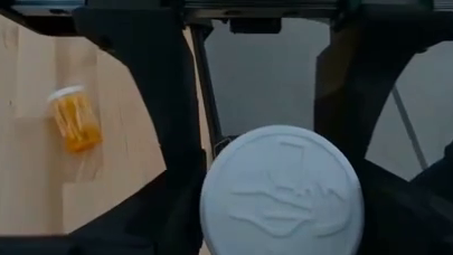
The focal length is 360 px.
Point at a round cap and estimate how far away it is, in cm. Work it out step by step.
Location: (280, 199)
Edges: (200, 211), (362, 211)
Apparent size = 362 - 200 = 162 px
Actual size ≈ 3.8 cm
Depth = focal length * actual size / apparent size = 360 * 3.8 / 162 = 8.4 cm
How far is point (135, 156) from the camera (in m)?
0.464
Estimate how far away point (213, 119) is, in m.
0.545
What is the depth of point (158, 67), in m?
0.117
